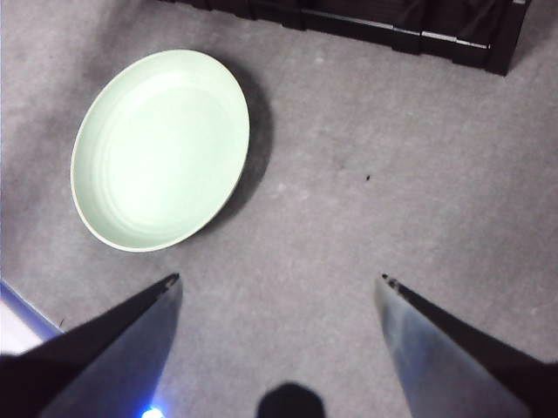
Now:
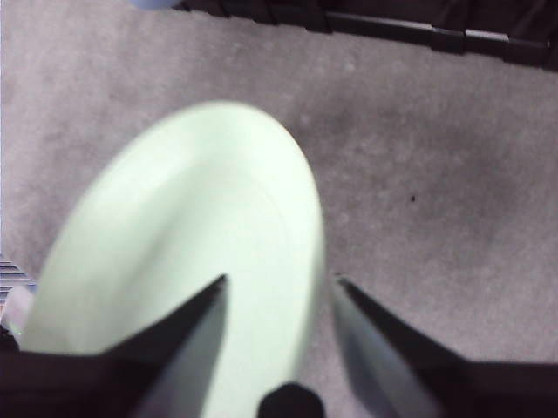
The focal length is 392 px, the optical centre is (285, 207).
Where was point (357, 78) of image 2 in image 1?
[325, 70]
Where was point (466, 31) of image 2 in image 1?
[422, 32]
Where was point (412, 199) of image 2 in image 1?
[367, 178]
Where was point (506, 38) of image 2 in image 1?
[455, 39]
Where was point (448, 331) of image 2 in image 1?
hidden
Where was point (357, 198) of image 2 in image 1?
[318, 176]
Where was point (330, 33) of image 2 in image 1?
[304, 30]
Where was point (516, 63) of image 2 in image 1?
[463, 64]
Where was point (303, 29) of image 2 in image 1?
[280, 25]
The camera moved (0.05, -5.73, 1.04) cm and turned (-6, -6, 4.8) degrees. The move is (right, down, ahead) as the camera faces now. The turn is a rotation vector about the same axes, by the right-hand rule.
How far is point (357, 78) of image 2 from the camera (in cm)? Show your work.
Same point in image 1: (325, 70)
Lens distortion: small
Corrected for the turn = (325, 70) rotated by (6, 6, -4.8) degrees = (356, 15)
Disparity in y = 15 - 78 = -63 px
Pixels from centre = 15 - 207 = -192 px
Depth = (focal length × move down - pixels from centre × move ahead) / disparity = (392 × (-5.73) - (-192) × 1.04) / (-63) = (-2246.16 - (-199.68)) / (-63) = -2046.48 / (-63) = 32.5 cm
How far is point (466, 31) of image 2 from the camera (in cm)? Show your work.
Same point in image 1: (422, 32)
Lens distortion: small
Corrected for the turn = (422, 32) rotated by (6, 6, -4.8) degrees = (461, -43)
Disparity in y = -43 - 31 = -74 px
Pixels from centre = -43 - 207 = -250 px
Depth = (focal length × move down - pixels from centre × move ahead) / disparity = (392 × (-5.73) - (-250) × 1.04) / (-74) = (-2246.16 - (-260)) / (-74) = -1986.16 / (-74) = 26.8 cm
